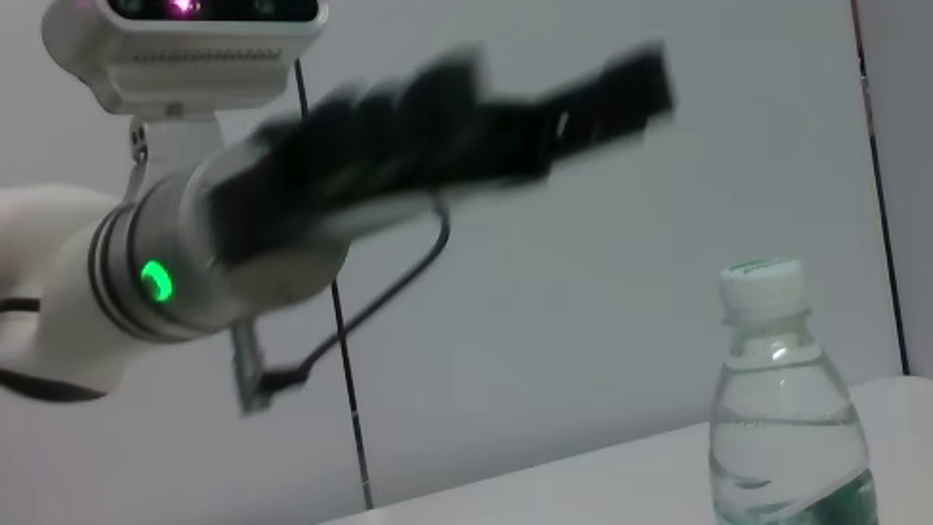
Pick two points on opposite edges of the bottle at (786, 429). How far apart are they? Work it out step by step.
Actual span: about 5.6 cm
Opposite edges: (710, 439), (860, 420)
Span in pixels = sqrt((860 - 710)^2 + (439 - 420)^2) = 151 px
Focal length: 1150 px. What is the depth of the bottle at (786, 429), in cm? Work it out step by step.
Distance = focal length * actual span / span in pixels = 1150 * 5.6 / 151 = 42.6 cm
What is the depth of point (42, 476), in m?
0.73
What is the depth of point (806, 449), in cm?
41.8
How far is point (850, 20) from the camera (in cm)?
87.6
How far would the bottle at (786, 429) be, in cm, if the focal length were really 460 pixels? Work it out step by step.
Distance = focal length * actual span / span in pixels = 460 * 5.6 / 151 = 17.1 cm
